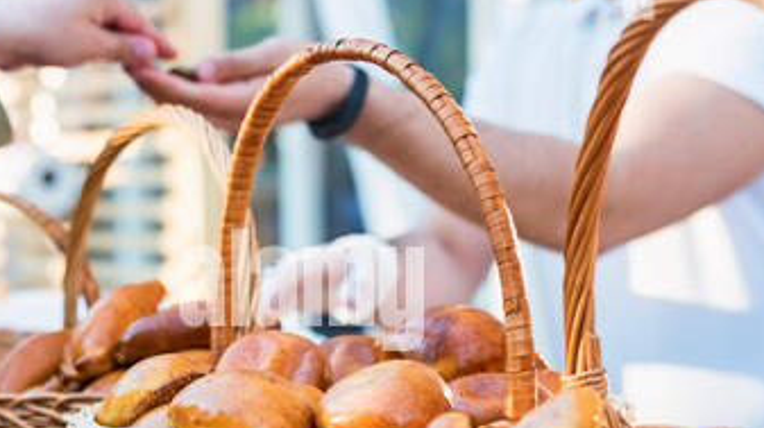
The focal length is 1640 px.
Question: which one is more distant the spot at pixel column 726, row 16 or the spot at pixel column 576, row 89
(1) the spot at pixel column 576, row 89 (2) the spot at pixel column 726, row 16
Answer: 1

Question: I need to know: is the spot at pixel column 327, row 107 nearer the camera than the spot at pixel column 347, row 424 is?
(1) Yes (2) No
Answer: 2

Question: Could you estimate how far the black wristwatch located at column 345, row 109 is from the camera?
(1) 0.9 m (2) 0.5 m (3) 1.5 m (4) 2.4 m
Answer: 3

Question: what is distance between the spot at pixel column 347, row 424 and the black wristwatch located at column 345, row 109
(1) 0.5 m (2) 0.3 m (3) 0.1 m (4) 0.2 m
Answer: 1

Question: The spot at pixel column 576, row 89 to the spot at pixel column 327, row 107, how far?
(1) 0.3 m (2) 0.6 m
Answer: 2

